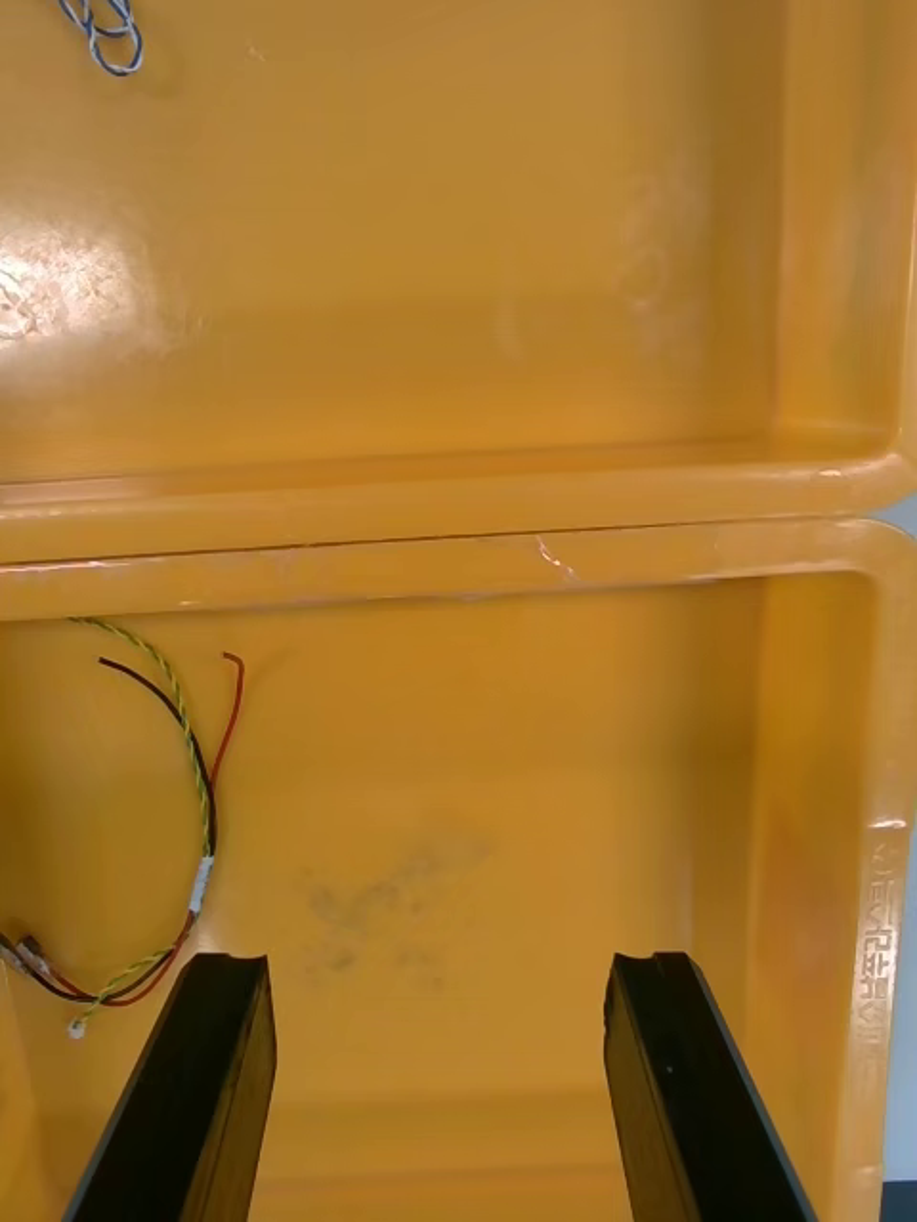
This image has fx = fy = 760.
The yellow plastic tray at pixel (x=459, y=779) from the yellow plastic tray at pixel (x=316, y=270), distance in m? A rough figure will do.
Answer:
About 0.18 metres, straight-line.
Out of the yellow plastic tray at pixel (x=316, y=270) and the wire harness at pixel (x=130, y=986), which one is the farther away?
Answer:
My answer is the wire harness.
